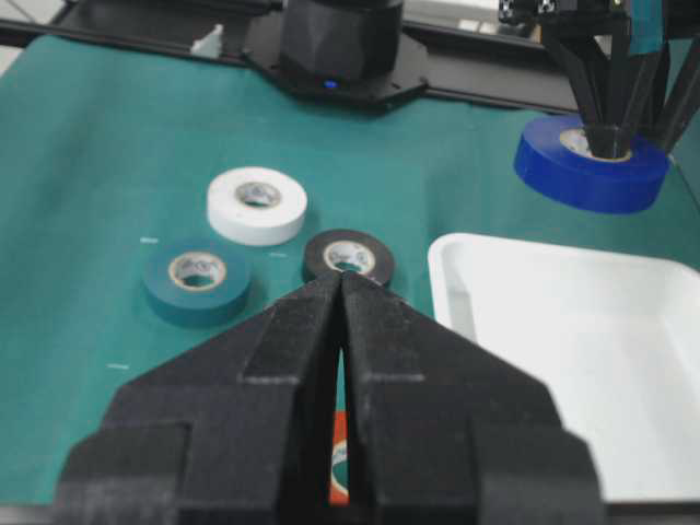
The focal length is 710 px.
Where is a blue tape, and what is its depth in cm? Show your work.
Location: (591, 164)
Edge pixels: (518, 143), (660, 189)
Apparent size = √((660 − 518)² + (189 − 143)²) = 149 px
True size ≈ 7.2 cm
Distance = focal length × true size ÷ apparent size = 710 × 7.2 ÷ 149 = 34.3 cm
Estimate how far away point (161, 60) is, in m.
0.727
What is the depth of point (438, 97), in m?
0.760
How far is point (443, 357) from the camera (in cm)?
7.7
